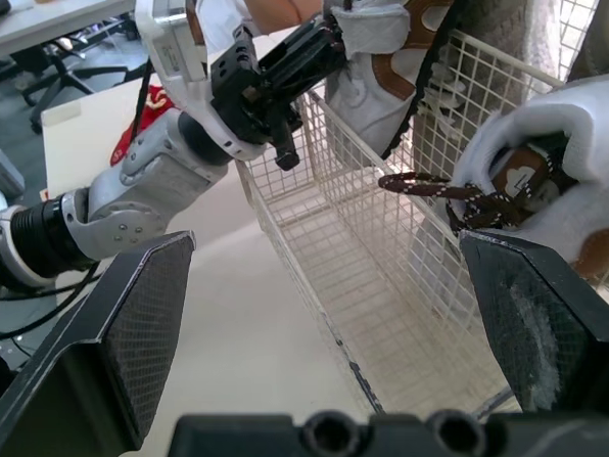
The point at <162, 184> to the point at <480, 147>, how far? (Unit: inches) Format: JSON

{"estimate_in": 8.0}

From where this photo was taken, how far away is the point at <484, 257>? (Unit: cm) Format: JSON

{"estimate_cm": 9.2}

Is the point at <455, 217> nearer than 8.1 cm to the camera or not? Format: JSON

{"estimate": false}

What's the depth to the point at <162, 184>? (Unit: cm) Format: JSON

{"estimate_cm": 27.0}

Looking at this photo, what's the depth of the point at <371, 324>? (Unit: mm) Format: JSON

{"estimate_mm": 316}

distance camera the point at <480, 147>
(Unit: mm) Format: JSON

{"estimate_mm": 149}

